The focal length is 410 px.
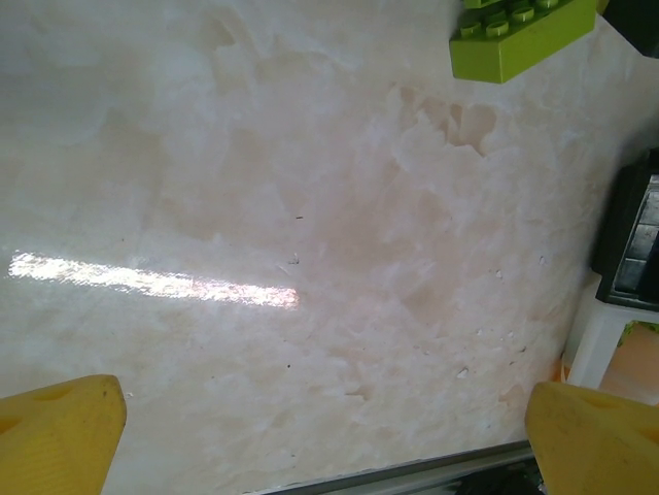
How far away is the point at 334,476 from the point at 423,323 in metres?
0.148

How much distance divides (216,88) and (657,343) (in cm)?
53.5

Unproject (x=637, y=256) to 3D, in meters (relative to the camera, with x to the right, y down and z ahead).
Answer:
(0.256, 0.004, 0.325)

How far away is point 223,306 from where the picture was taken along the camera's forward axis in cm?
20.5

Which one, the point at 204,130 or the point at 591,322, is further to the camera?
the point at 591,322

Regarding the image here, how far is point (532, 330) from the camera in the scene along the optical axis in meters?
0.378

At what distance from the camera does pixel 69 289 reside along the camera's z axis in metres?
0.166

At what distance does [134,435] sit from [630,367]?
0.475 metres

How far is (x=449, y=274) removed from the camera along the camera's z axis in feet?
0.924

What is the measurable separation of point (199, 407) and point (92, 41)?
18.3 centimetres

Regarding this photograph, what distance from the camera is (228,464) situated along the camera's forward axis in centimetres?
25.8

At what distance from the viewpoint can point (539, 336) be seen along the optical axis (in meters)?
0.390

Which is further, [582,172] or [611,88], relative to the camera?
[582,172]

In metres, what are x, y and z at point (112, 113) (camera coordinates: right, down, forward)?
(-0.077, -0.050, 0.147)

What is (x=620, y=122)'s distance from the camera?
301 millimetres

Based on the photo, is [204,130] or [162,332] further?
[162,332]

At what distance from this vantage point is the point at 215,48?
0.505ft

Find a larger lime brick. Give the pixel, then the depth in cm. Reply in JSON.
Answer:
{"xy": [521, 36], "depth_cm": 18.1}
